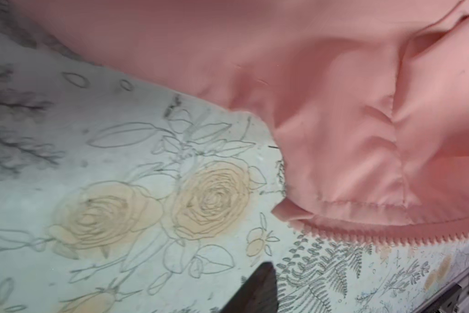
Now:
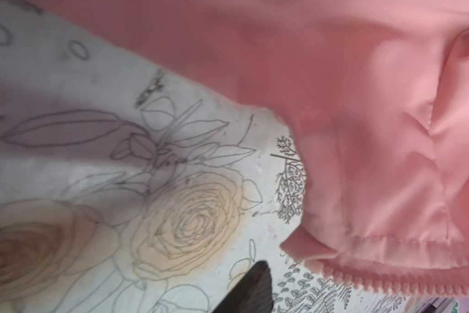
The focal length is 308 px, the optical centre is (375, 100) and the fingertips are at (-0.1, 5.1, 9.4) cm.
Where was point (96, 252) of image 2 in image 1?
[148, 217]
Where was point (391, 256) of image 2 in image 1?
[355, 215]
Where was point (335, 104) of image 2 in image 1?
[302, 103]
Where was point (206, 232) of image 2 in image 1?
[224, 206]
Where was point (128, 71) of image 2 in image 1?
[157, 94]
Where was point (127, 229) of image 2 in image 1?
[167, 201]
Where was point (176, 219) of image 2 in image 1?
[200, 195]
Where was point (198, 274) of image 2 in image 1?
[222, 237]
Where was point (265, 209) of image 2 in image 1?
[269, 189]
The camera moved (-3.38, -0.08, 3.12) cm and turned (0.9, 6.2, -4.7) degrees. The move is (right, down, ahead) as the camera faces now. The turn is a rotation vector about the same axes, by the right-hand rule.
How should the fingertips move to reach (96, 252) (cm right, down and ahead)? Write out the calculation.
Same point in image 1: (148, 217)
Lens distortion: small
Without the rotation = (148, 217) rotated by (-0.9, -6.2, 4.7) degrees = (80, 212)
Parallax in y = 212 - 252 = -40 px
Pixels from centre = 212 - 100 = 112 px
Depth = (focal length × move down - pixels from centre × move ahead) / parallax = (308 × (-0.08) - 112 × 3.12) / (-40) = (-24.64 - 349.44) / (-40) = -374.08 / (-40) = 9.4 cm
Right of the camera ≈ -8.5 cm
Down from the camera ≈ 4.3 cm
From the fingertips = (right, down, depth) - fingertips = (-8.5, 4.3, 9.4) - (-0.1, 5.1, 9.4) = (-8.4, -0.8, 0.0) cm
Would closing now pinch that exact spot? no
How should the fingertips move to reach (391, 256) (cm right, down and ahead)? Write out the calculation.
Same point in image 1: (355, 215)
Lens distortion: small
Without the rotation = (355, 215) rotated by (-0.9, -6.2, 4.7) degrees = (311, 219)
Parallax in x = 311 - 391 = -80 px
Pixels from centre = 311 - 375 = -64 px
Depth = (focal length × move right - pixels from centre × move ahead) / parallax = (308 × (-3.38) - (-64) × 3.12) / (-80) = (-1041.04 - (-199.68)) / (-80) = -841.36 / (-80) = 10.5 cm
Right of the camera ≈ 0.5 cm
Down from the camera ≈ 4.9 cm
From the fingertips = (right, down, depth) - fingertips = (0.5, 4.9, 10.5) - (-0.1, 5.1, 9.4) = (0.6, -0.2, 1.1) cm
Would closing now pinch that exact spot? maybe
